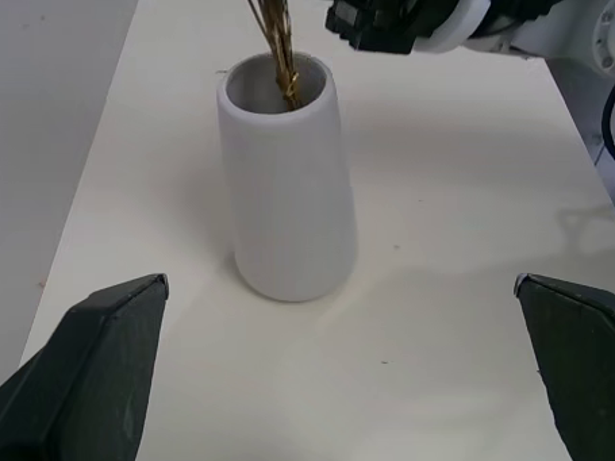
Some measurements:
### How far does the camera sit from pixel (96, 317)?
Its depth is about 2.9 inches.

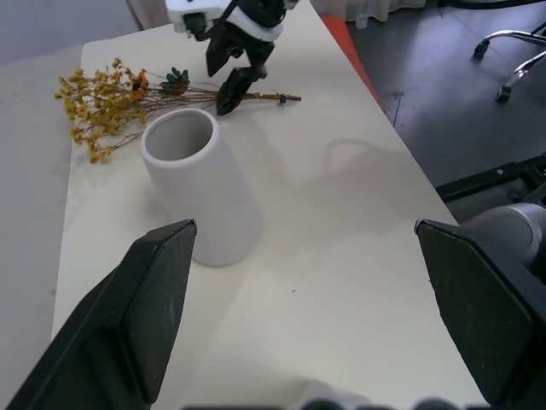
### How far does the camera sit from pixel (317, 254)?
Its depth is about 12.7 inches.

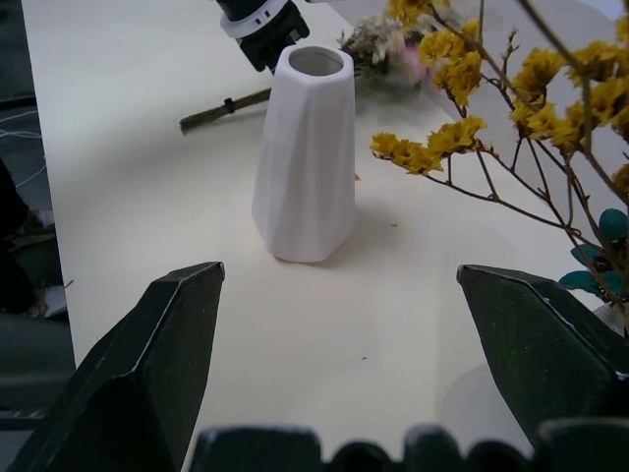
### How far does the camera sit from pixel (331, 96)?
Its depth is about 8.2 inches.

